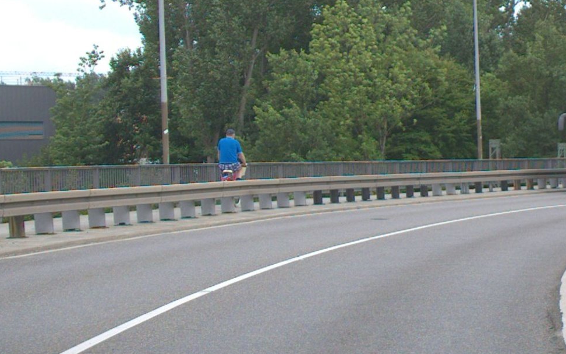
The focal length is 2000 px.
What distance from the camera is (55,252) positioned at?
26.2 metres

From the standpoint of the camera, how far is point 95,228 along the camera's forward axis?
31708mm

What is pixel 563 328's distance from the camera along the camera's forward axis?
53.4ft

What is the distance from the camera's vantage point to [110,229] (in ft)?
104

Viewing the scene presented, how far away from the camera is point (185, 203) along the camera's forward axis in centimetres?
3692

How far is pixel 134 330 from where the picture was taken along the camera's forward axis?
15624mm

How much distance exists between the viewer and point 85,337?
49.7ft
